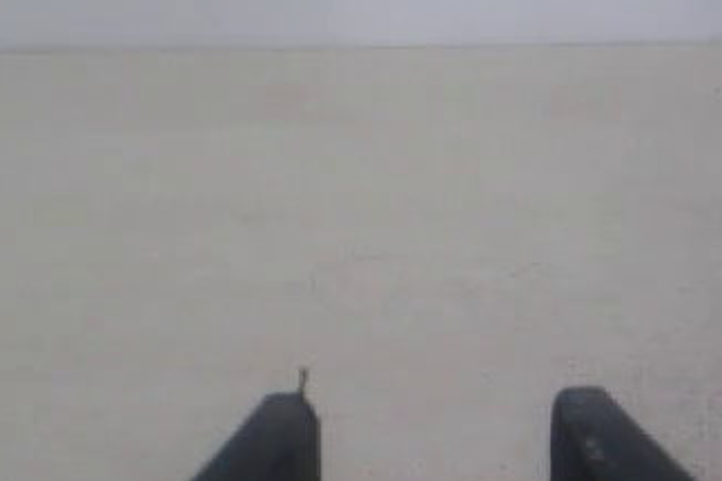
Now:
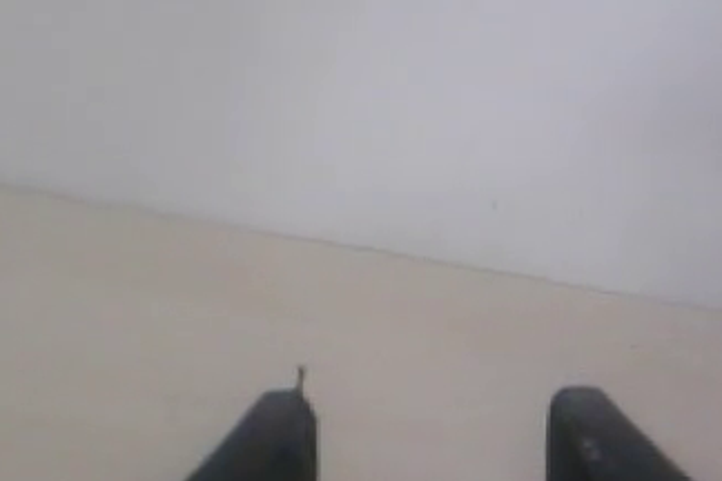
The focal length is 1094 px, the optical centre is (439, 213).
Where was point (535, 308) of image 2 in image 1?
[610, 74]
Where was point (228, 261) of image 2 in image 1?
[287, 83]
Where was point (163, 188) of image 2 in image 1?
[209, 21]
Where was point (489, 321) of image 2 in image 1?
[562, 96]
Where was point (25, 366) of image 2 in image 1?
[106, 214]
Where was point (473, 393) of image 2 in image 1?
[555, 168]
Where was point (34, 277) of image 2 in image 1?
[99, 130]
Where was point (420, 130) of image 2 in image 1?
out of view
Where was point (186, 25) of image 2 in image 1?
out of view
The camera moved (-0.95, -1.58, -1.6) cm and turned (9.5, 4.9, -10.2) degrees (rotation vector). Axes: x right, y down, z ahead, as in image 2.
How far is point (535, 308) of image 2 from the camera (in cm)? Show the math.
Match in image 1: (610, 74)
Lens distortion: small
Without the rotation = (610, 74) rotated by (-9.5, -4.9, 10.2) degrees = (520, 279)
Shift in y = 279 - 308 = -29 px
Pixels from centre = 279 - 213 = 66 px
Depth = (focal length · move down - pixels from centre · move ahead) / shift = (1094 · (-1.58) - 66 · (-1.6)) / (-29) = (-1728.52 - (-105.6)) / (-29) = -1622.92 / (-29) = 56.0 cm
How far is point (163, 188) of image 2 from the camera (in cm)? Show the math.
Match in image 1: (209, 21)
Lens distortion: small
Without the rotation = (209, 21) rotated by (-9.5, -4.9, 10.2) degrees = (137, 156)
Shift in y = 156 - 188 = -32 px
Pixels from centre = 156 - 213 = -57 px
Depth = (focal length · move down - pixels from centre · move ahead) / shift = (1094 · (-1.58) - (-57) · (-1.6)) / (-32) = (-1728.52 - 91.2) / (-32) = -1819.72 / (-32) = 56.9 cm
